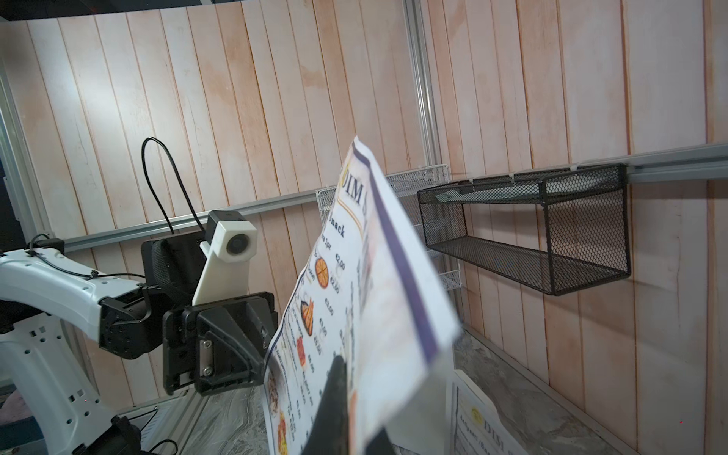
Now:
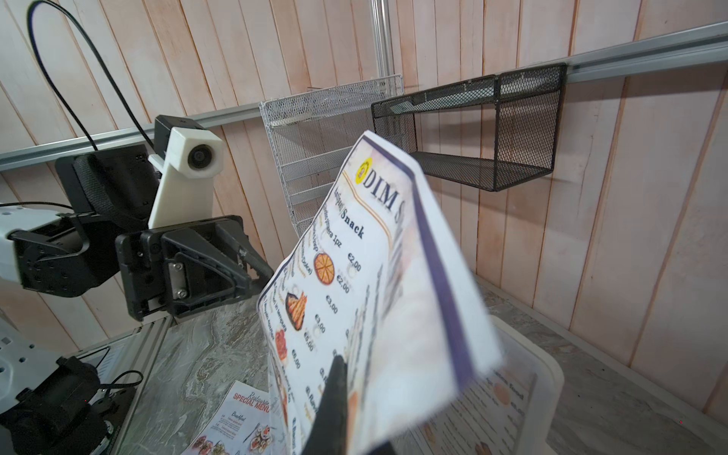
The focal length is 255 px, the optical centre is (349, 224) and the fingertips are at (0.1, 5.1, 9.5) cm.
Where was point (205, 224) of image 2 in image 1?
[237, 303]
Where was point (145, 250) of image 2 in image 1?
[183, 326]
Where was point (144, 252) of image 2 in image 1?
[182, 328]
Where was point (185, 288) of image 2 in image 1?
[211, 366]
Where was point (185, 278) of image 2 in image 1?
[213, 355]
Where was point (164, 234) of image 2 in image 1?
[200, 312]
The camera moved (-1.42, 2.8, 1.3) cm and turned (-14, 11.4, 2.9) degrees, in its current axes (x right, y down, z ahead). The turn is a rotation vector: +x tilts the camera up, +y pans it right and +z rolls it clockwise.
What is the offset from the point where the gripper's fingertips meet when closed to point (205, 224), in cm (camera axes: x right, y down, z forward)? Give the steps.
Same point in image 1: (237, 303)
Lens distortion: small, but non-square pixels can throw off triangulation
Estimated depth ~ 21.0 cm
Right of the camera = (x - centre x) * depth / focal length = (205 - 349) * 21.0 / 255 = -11.9 cm
Down from the camera = (y - centre y) * depth / focal length = (224 - 224) * 21.0 / 255 = 0.0 cm
Offset = (right, down, depth) - fingertips = (-11.9, 0.0, 21.0) - (0.1, 5.1, 9.5) = (-12.0, -5.1, 11.5) cm
Between the fingers? no
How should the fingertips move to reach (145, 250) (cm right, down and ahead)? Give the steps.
Same point in image 1: (183, 326)
Lens distortion: small, but non-square pixels can throw off triangulation
Estimated depth ~ 19.0 cm
Right of the camera = (x - centre x) * depth / focal length = (145 - 349) * 19.0 / 255 = -15.2 cm
Down from the camera = (y - centre y) * depth / focal length = (250 - 224) * 19.0 / 255 = 1.9 cm
Offset = (right, down, depth) - fingertips = (-15.2, 1.9, 19.0) - (0.1, 5.1, 9.5) = (-15.3, -3.2, 9.5) cm
Between the fingers? no
